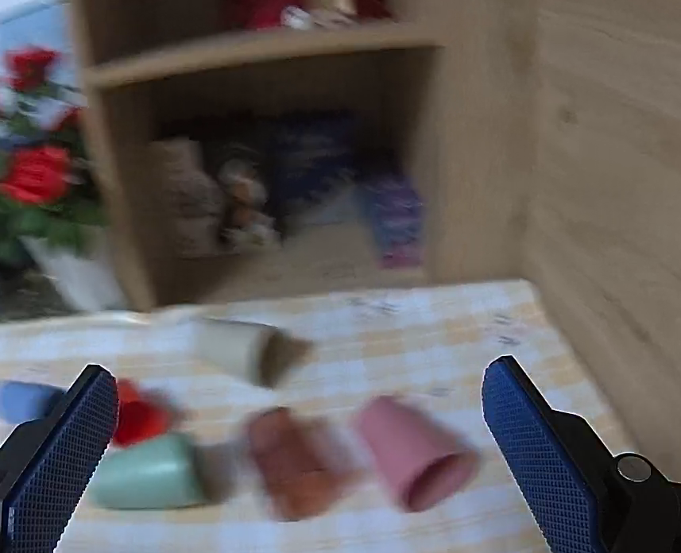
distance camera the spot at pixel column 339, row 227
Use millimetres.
925 millimetres
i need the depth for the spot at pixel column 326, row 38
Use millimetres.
504 millimetres
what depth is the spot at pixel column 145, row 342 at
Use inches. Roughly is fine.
25 inches
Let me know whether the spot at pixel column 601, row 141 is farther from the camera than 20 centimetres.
Yep
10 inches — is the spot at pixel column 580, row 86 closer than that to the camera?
Nope
